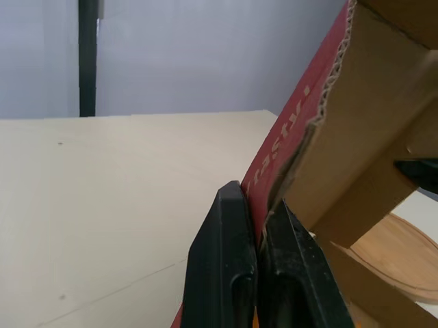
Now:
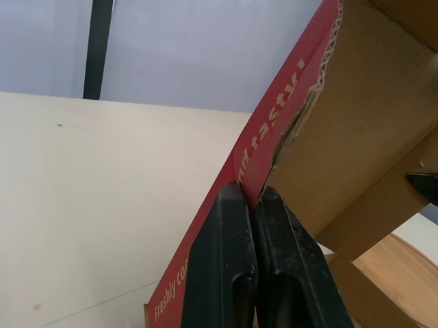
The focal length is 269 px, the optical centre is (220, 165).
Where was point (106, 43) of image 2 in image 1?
[95, 61]
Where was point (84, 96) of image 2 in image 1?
[80, 114]
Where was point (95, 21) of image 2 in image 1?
[82, 42]
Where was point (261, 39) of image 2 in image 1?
[244, 38]
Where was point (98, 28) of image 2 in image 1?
[86, 48]
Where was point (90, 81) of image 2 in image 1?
[84, 99]
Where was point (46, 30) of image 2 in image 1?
[38, 56]
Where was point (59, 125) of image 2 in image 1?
[59, 144]
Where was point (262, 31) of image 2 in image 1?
[244, 30]
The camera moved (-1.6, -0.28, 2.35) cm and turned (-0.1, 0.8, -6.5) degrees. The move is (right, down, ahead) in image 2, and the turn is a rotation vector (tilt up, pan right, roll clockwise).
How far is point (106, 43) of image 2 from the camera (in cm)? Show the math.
In image 1: (95, 61)
Lens distortion: small
Without the rotation = (95, 61) rotated by (0.1, -0.8, 6.5) degrees = (103, 46)
Parallax in x = 103 - 106 = -3 px, too small to triangulate
Estimated depth ~ 57.5 cm
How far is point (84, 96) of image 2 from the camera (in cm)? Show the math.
In image 1: (80, 114)
Lens distortion: small
Without the rotation = (80, 114) rotated by (0.1, -0.8, 6.5) degrees = (82, 97)
Parallax in x = 82 - 84 = -2 px, too small to triangulate
Estimated depth ~ 61.6 cm
